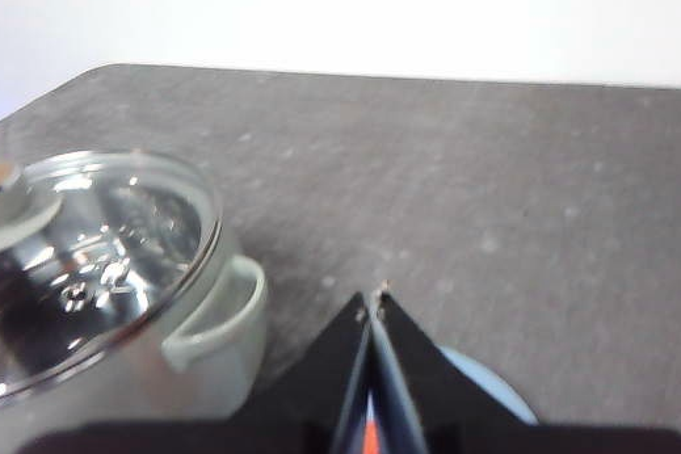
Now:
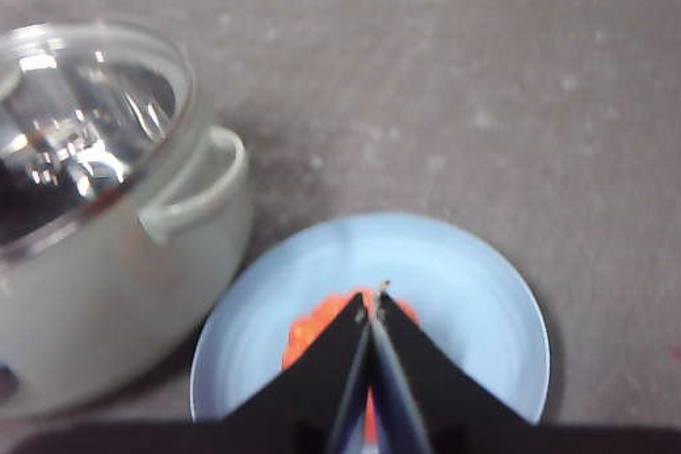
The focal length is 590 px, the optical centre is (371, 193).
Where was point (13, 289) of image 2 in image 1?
[36, 415]
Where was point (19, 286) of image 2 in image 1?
[41, 412]
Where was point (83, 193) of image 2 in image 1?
[101, 308]
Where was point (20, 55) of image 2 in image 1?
[58, 179]
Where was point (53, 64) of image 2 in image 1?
[87, 185]
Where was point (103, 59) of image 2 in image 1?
[135, 183]
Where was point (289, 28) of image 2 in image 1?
[305, 147]
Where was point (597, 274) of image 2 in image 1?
[605, 410]
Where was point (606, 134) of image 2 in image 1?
[609, 264]
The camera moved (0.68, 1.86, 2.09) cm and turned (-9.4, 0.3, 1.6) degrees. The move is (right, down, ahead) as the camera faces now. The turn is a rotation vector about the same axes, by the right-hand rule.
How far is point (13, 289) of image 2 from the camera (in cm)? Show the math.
In image 1: (36, 415)
Lens distortion: small
Without the rotation = (36, 415) rotated by (9.4, -0.3, -1.6) degrees = (53, 319)
Shift in x = 53 - 13 = 40 px
Pixels from centre = 53 - 371 = -318 px
Depth = (focal length · move right - pixels from centre · move ahead) / shift = (590 · 0.68 - (-318) · 2.09) / 40 = (401.2 - (-664.62)) / 40 = 1065.82 / 40 = 26.6 cm
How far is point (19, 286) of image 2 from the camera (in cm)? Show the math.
In image 1: (41, 412)
Lens distortion: small
Without the rotation = (41, 412) rotated by (9.4, -0.3, -1.6) degrees = (57, 316)
Shift in x = 57 - 19 = 38 px
Pixels from centre = 57 - 371 = -314 px
Depth = (focal length · move right - pixels from centre · move ahead) / shift = (590 · 0.68 - (-314) · 2.09) / 38 = (401.2 - (-656.26)) / 38 = 1057.46 / 38 = 27.8 cm
